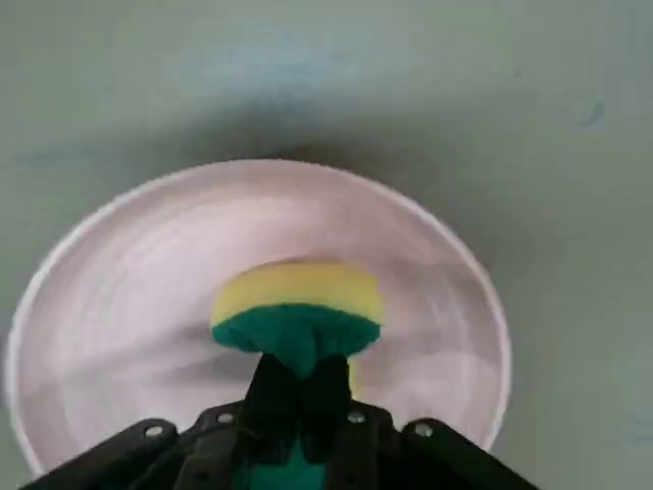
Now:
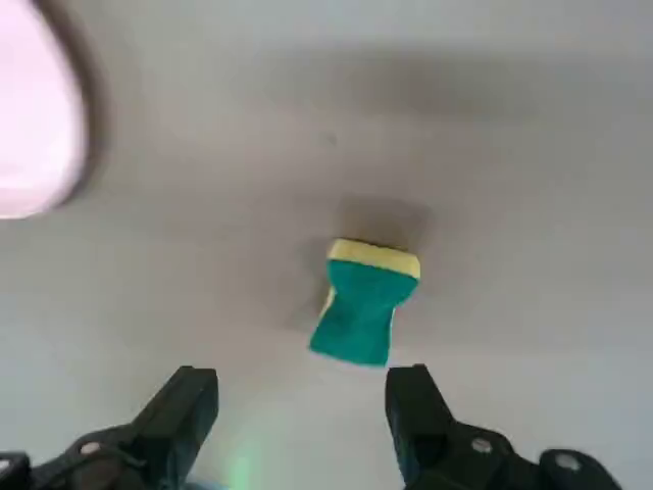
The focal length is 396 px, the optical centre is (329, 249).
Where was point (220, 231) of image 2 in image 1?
[626, 448]
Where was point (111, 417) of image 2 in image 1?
out of view
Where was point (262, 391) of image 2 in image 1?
out of view
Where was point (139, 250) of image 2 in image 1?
out of view
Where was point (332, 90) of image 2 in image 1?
out of view
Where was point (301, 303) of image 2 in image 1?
out of view
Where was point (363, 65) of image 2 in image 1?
out of view
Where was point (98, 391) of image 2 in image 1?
out of view
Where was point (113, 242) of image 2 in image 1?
out of view
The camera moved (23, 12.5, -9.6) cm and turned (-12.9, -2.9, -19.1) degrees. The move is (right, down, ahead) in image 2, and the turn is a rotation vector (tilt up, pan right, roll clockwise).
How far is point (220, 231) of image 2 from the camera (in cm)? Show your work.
In image 1: (626, 448)
Lens distortion: small
Corrected for the turn = (626, 448) rotated by (12.9, 2.9, 19.1) degrees = (562, 432)
Shift in x = 562 − 220 = 342 px
Pixels from centre = 562 − 329 = 233 px
Depth = (focal length × move right − pixels from centre × move ahead) ÷ shift = (396 × 23 − 233 × (-9.6)) ÷ 342 = (9108 − (-2236.8)) ÷ 342 = 11344.8 ÷ 342 = 33.2 cm
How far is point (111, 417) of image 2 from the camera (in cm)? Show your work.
In image 1: out of view, so can't triangulate
Estimated depth ≈ 49.0 cm
